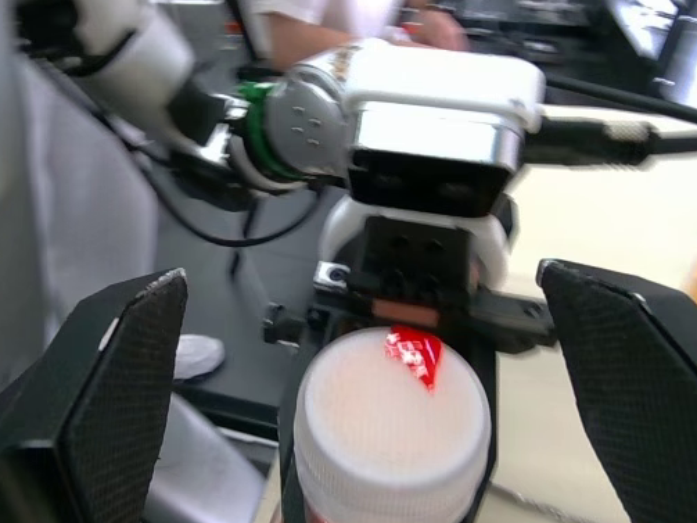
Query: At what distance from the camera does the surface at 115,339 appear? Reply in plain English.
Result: The distance between the lens and the surface at 115,339 is 2.7in.
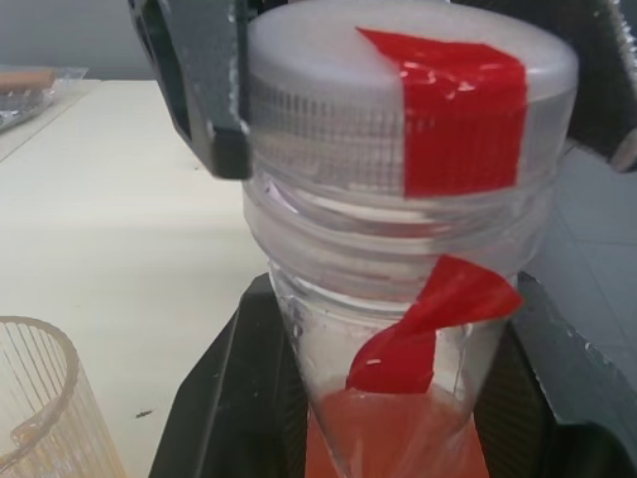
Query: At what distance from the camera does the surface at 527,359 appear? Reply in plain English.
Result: The distance between the lens and the surface at 527,359 is 2.4in.
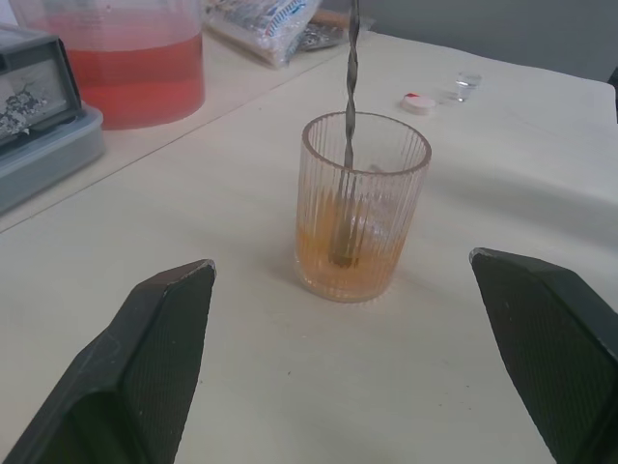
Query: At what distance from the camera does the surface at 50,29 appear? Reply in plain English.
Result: The distance between the lens and the surface at 50,29 is 12.2in.
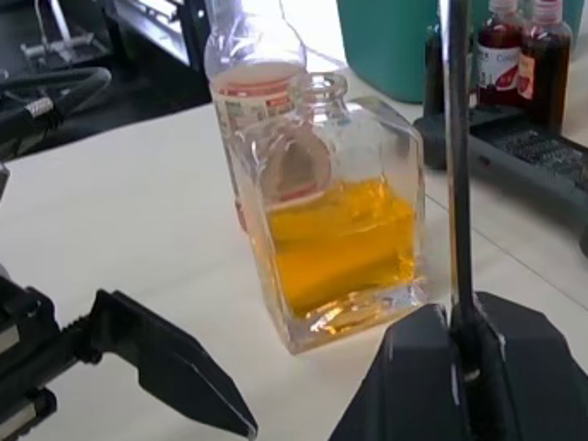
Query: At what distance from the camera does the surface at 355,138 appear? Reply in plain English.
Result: The distance between the lens and the surface at 355,138 is 13.0in.
